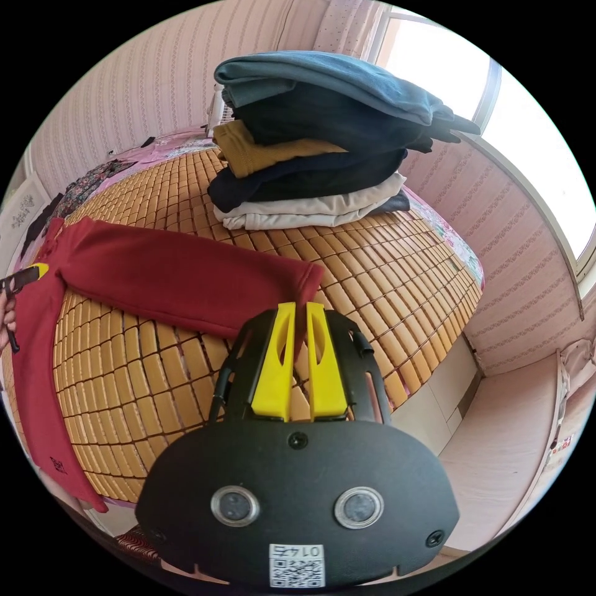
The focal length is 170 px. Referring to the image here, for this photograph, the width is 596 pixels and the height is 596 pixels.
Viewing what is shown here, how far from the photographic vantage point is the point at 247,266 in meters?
0.185

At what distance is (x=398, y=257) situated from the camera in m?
0.250

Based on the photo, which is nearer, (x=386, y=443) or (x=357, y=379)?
(x=386, y=443)

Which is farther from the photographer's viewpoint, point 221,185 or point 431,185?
point 431,185

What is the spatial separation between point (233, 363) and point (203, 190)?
0.362 metres

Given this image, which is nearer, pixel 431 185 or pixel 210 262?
pixel 210 262

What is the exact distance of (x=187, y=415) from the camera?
11.9 centimetres

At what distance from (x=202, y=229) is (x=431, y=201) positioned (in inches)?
46.04

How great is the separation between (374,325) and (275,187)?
0.205 metres

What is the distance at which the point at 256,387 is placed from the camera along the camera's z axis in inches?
2.58

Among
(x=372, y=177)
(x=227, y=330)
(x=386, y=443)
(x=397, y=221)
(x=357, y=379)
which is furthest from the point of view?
(x=397, y=221)

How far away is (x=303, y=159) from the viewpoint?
16.3 centimetres

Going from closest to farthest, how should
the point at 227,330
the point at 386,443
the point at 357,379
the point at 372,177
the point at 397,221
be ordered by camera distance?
1. the point at 386,443
2. the point at 357,379
3. the point at 227,330
4. the point at 372,177
5. the point at 397,221

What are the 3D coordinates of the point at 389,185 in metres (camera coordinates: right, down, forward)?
(0.143, -0.186, 0.215)

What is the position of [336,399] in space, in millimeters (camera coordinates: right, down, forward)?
(14, 37, 61)

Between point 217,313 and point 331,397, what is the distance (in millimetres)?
136

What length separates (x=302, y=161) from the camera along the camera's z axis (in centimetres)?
16.4

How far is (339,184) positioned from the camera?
0.673 ft

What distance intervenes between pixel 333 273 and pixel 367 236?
11.0cm

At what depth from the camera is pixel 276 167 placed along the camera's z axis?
0.161 metres

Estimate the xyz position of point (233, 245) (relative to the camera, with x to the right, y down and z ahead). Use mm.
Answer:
(-79, -70, 195)

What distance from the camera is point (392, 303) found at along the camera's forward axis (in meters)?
0.203

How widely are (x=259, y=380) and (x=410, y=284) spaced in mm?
250
